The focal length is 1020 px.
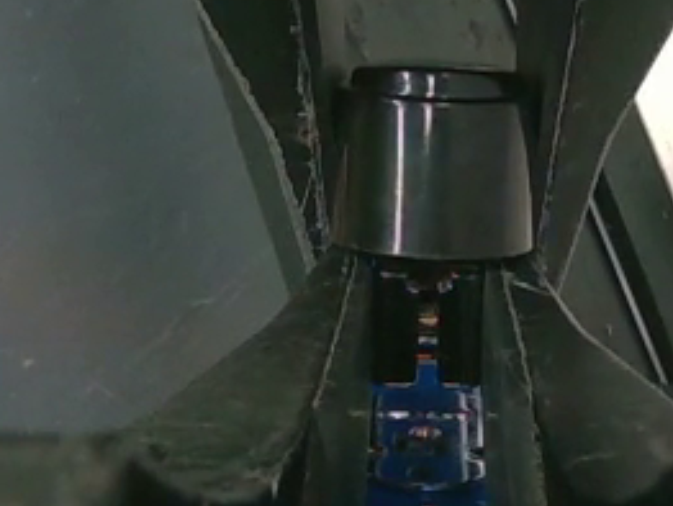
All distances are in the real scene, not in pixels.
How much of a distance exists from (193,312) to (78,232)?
0.075 metres

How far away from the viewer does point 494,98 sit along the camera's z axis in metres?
0.128

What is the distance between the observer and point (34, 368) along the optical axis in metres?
0.511

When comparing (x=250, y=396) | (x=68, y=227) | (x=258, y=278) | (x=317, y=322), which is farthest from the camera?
(x=68, y=227)

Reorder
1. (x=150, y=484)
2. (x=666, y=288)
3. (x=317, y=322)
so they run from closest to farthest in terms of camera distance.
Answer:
(x=150, y=484) < (x=317, y=322) < (x=666, y=288)

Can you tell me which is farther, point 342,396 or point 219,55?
point 219,55

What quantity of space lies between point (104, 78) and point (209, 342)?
0.137 m

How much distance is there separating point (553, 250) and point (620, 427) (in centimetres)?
7.1

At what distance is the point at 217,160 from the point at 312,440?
392 millimetres

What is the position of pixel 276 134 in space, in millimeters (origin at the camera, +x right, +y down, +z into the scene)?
(-8, -16, 138)

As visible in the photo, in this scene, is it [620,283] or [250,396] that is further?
[620,283]

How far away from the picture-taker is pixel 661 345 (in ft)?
1.218

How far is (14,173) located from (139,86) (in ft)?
0.275

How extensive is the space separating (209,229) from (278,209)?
37 mm

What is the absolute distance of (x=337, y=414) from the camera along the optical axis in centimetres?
8.5

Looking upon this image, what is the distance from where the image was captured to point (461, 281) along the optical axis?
0.130 metres

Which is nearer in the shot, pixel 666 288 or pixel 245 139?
pixel 666 288

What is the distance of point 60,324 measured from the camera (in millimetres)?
503

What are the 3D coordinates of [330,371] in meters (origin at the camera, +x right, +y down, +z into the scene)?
(0.000, 0.011, 0.097)

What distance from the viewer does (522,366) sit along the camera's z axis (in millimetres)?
97

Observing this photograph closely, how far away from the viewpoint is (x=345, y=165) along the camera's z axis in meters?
0.134

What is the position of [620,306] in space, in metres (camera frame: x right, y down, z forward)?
(0.107, 0.021, 0.378)

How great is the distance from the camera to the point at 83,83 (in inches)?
19.62
